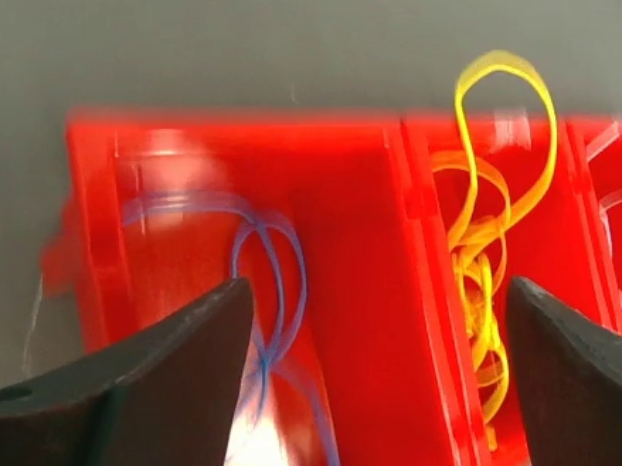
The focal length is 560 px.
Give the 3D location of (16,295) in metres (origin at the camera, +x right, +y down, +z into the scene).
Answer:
(-0.104, 0.022, 0.209)

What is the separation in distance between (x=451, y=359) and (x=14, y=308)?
0.159 meters

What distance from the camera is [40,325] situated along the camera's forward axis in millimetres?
211

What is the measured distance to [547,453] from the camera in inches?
4.27

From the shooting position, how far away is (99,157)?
0.499ft

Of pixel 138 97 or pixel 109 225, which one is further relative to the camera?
pixel 138 97

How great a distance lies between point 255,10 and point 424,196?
0.142 meters

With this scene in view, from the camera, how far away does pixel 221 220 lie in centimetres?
25.1

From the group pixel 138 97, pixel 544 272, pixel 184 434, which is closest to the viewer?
pixel 184 434

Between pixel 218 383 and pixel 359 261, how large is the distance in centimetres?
11.6

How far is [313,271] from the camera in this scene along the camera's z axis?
26.1cm

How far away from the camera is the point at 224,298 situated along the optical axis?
13.1 centimetres

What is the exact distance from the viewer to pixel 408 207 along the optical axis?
20.8 centimetres

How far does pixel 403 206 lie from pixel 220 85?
11.3 centimetres

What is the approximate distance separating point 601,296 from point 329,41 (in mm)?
200

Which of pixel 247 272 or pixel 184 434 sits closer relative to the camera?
pixel 184 434

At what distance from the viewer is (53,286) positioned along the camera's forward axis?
215 millimetres

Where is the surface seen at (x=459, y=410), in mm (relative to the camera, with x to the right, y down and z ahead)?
(56, 67, 205)

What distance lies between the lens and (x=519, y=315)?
0.128 m

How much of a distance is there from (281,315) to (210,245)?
4.6cm

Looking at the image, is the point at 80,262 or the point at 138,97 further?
the point at 138,97

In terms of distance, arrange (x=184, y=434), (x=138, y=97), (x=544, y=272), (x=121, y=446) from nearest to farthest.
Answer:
(x=121, y=446) < (x=184, y=434) < (x=138, y=97) < (x=544, y=272)

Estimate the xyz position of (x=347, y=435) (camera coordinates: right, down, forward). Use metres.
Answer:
(0.017, 0.093, 0.255)
